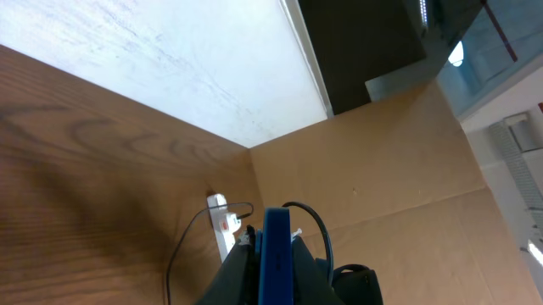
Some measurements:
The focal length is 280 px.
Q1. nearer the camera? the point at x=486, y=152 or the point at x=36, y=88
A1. The point at x=36, y=88.

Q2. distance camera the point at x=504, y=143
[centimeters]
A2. 278.5 centimetres.

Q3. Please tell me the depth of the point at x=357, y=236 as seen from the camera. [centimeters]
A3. 99.5 centimetres.

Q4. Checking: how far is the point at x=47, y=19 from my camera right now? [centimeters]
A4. 34.9 centimetres.

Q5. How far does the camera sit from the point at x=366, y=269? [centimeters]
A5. 29.8 centimetres.

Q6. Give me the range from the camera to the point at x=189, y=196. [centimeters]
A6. 66.5 centimetres.

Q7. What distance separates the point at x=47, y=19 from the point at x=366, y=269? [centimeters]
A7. 49.4 centimetres.

